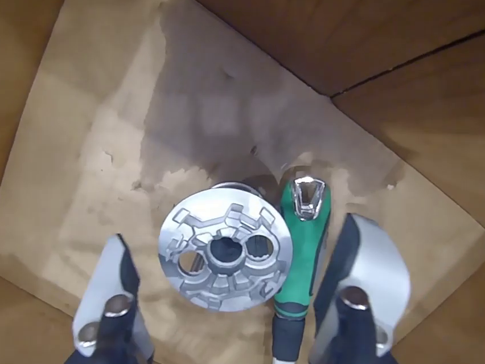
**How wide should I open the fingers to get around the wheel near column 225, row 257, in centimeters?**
It's about 5.5 cm across.

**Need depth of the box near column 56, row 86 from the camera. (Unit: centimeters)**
Its depth is about 14.9 cm.

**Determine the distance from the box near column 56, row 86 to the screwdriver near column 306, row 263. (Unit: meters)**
roughly 0.171 m

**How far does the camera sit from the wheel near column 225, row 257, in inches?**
Close to 4.6 in.

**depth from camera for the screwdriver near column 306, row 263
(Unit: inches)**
It's about 6.0 in away.

